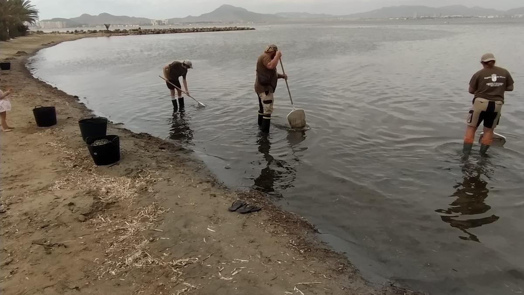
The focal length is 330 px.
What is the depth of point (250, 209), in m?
5.223
